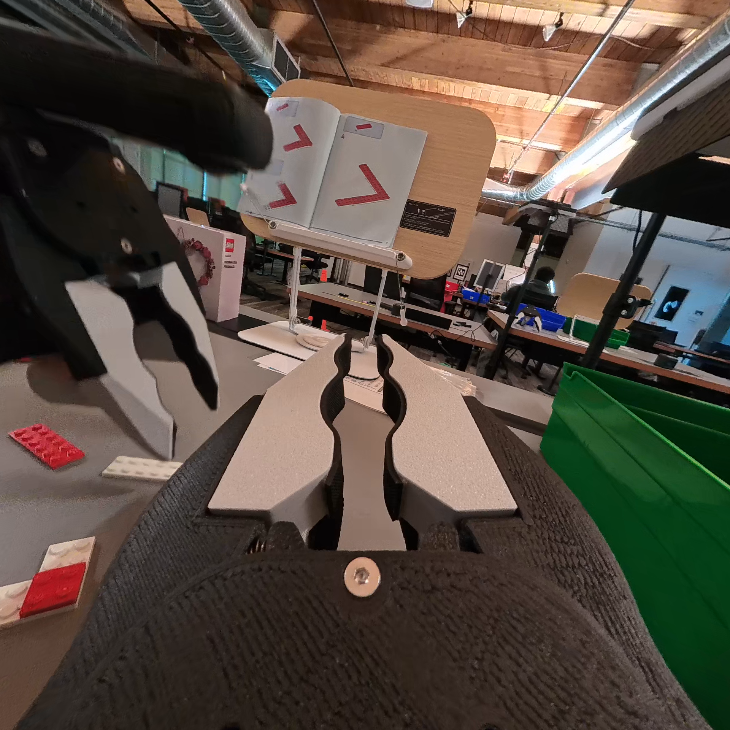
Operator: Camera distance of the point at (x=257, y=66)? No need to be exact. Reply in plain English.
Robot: Roughly 343 cm.
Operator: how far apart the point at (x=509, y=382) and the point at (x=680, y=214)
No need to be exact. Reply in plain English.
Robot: Around 323 cm, point to point.
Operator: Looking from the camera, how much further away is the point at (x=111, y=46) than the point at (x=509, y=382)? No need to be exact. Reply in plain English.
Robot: Roughly 89 cm farther from the camera.
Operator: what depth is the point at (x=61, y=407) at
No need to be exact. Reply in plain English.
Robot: It's roughly 23 cm from the lens.
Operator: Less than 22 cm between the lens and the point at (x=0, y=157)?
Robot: Yes.
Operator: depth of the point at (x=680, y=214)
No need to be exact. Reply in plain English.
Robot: 44 cm or so.
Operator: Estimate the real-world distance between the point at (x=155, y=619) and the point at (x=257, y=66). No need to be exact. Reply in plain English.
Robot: It comes to 492 cm.
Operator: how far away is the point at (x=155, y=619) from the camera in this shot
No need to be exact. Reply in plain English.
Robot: The point at (x=155, y=619) sits about 5 cm away.
